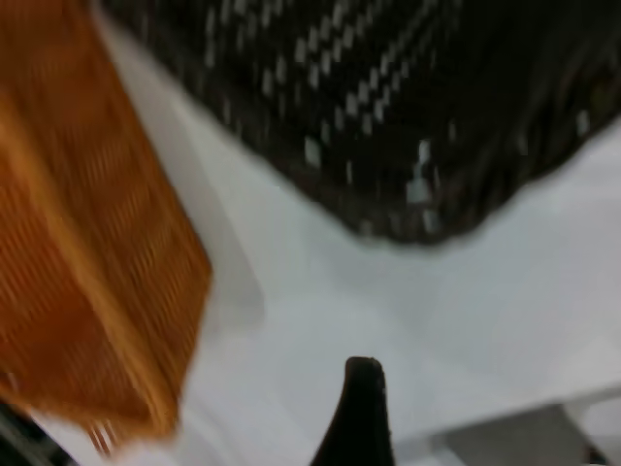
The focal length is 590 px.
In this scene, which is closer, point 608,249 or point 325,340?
point 608,249

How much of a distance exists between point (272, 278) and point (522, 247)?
15.6 cm

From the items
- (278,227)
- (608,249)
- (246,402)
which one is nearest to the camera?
(608,249)

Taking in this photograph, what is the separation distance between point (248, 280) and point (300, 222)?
0.07m

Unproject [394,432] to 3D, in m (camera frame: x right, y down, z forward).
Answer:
(0.059, 0.128, 0.390)

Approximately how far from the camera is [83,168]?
269 millimetres

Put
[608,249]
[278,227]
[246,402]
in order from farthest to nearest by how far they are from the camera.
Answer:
[246,402] > [278,227] > [608,249]

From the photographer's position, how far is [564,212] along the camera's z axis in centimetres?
24.2

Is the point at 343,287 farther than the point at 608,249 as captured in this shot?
Yes

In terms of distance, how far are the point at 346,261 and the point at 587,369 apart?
0.419 ft

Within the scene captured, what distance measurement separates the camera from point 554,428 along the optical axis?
31.3 cm

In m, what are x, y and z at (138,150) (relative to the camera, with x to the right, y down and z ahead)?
(-0.090, -0.047, 0.320)

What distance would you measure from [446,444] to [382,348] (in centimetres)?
7.8

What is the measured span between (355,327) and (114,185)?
0.16 metres

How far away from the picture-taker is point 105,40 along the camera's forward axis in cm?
31.3

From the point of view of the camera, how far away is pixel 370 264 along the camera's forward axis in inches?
12.39

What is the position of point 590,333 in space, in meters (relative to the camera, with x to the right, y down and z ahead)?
(0.128, 0.043, 0.268)

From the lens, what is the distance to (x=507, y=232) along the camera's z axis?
0.26 m

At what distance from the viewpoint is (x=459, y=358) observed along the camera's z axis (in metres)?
0.32

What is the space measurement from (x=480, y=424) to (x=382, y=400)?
0.865 feet

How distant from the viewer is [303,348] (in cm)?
38.8

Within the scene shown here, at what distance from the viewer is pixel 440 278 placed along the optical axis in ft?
0.97
